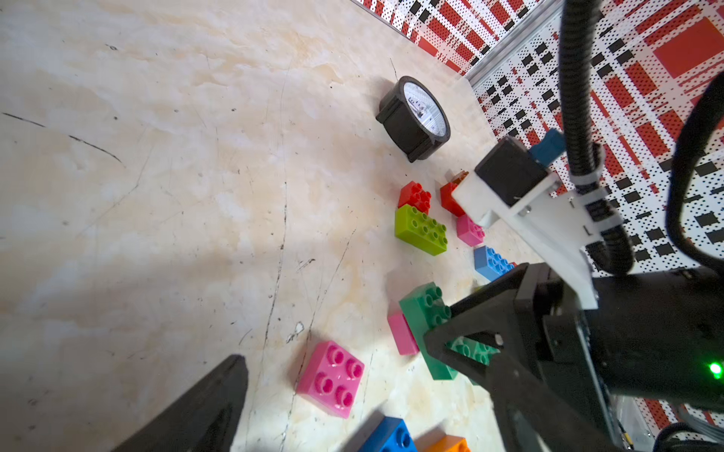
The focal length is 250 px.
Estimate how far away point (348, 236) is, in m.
0.237
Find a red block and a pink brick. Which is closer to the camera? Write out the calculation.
Red block: pixel (413, 196), depth ~ 29.0 cm
Pink brick: pixel (328, 387), depth ~ 15.5 cm
Depths: 15.5 < 29.0
Answer: pink brick
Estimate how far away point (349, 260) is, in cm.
22.7
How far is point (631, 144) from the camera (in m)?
0.532
